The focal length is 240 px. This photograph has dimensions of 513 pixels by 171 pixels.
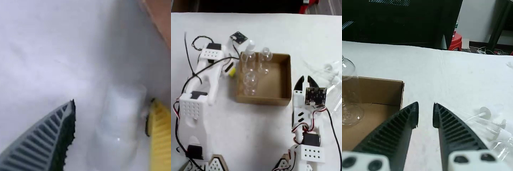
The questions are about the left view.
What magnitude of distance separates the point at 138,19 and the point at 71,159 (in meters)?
0.093

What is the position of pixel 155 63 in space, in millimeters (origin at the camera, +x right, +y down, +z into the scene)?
(36, -12, 124)

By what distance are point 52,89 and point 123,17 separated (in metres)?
0.054

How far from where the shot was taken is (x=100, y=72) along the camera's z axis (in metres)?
0.129

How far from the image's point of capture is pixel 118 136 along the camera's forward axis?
0.421ft

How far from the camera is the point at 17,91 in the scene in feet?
0.451

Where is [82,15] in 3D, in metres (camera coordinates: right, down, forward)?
(-0.002, -0.035, 0.117)

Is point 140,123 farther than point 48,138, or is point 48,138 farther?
point 140,123

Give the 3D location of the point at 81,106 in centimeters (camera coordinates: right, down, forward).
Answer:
(-0.2, 1.2, 13.8)

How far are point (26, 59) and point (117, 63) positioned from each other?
0.159ft

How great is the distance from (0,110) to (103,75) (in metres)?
0.064

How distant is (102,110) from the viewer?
0.137 m

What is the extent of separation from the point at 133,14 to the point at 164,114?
0.164 ft

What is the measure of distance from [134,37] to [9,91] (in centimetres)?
7.5

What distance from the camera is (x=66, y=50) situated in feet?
0.412

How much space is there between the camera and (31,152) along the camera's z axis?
9.6cm

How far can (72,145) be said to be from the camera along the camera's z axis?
14.9 centimetres

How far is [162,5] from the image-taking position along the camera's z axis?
111mm

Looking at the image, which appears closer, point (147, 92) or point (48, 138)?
point (48, 138)

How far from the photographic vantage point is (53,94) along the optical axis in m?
0.136
